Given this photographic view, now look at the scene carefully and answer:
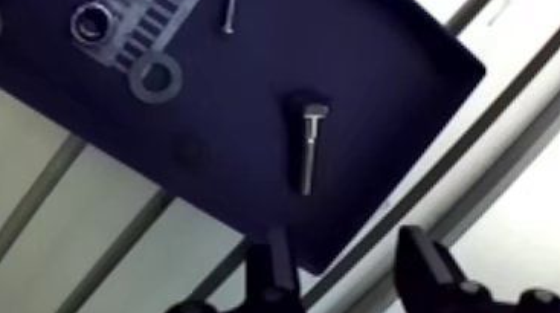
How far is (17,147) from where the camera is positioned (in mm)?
256

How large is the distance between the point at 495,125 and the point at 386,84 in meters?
0.07

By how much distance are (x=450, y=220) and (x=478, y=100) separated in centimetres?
6.8

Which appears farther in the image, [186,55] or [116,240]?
[116,240]

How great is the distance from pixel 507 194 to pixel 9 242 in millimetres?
263

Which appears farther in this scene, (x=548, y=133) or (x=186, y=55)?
(x=548, y=133)

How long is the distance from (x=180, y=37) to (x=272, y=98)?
4.9 centimetres

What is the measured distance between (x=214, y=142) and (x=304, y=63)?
2.14 inches

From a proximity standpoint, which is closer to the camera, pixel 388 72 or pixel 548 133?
pixel 388 72

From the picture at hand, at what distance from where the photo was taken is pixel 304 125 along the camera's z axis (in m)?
0.26

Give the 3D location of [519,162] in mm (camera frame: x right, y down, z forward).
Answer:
(129, 2, 296)

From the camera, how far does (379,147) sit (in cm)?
28.1

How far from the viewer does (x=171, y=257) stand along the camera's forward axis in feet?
0.95

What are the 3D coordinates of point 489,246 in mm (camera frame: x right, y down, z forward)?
(116, 48, 307)

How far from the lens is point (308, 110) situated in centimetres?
25.2

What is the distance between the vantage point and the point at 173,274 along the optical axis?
295mm

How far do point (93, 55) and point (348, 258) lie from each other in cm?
16.8

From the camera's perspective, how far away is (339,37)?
25.9cm

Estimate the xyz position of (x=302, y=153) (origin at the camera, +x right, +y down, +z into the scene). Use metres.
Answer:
(0.010, -0.001, 0.267)

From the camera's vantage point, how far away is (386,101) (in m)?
0.27

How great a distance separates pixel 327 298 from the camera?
318mm
